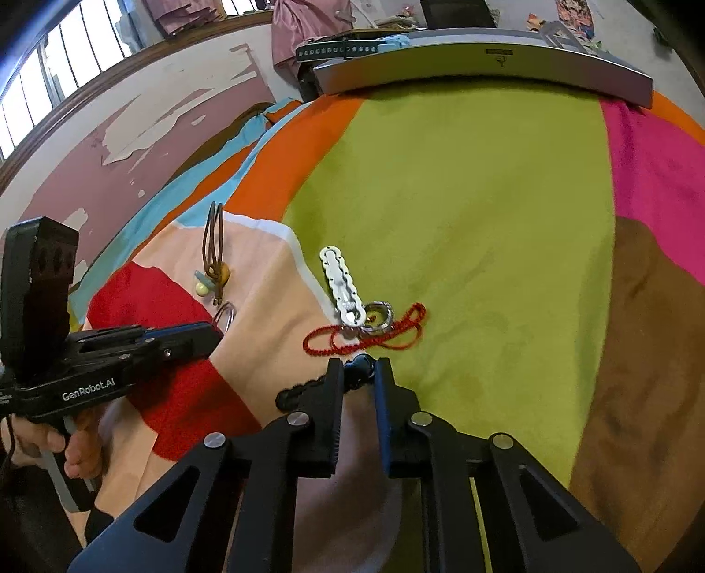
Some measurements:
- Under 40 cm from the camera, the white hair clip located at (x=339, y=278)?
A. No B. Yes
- B.
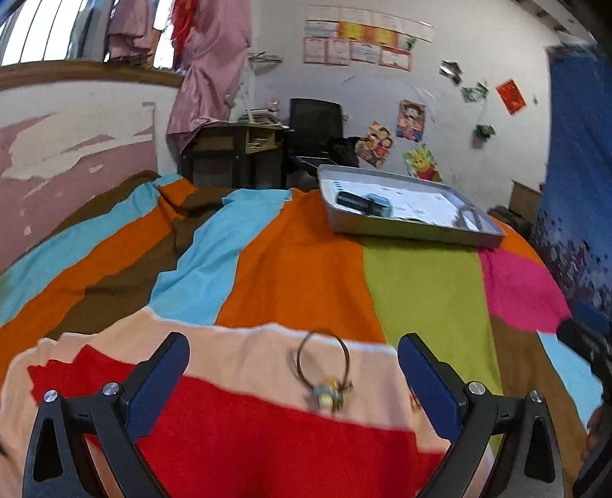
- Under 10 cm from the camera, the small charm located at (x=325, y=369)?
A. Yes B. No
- B.
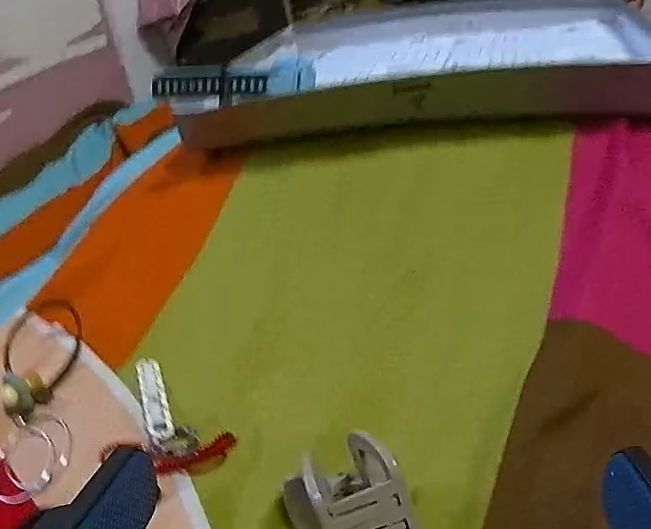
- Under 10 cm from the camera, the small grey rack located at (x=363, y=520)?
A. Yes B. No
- B.
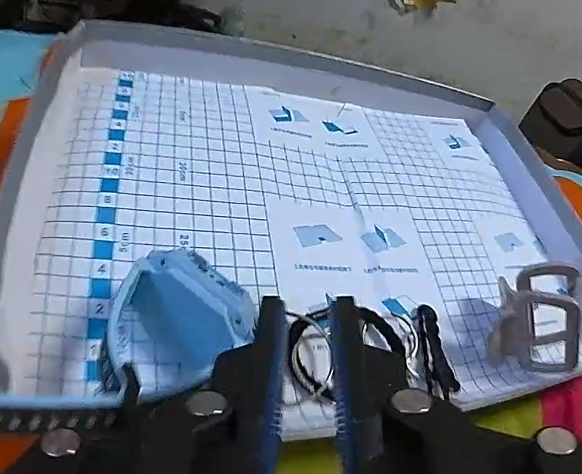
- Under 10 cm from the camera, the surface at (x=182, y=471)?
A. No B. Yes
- B.
